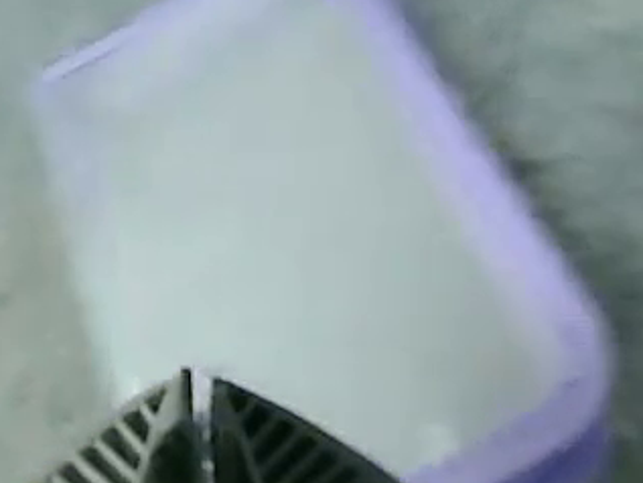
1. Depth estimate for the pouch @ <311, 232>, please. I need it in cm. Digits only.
27.5
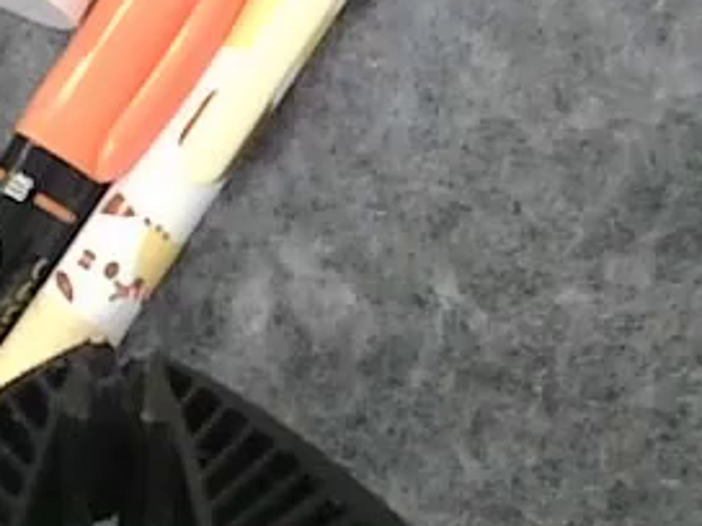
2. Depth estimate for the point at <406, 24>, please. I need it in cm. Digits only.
14.0
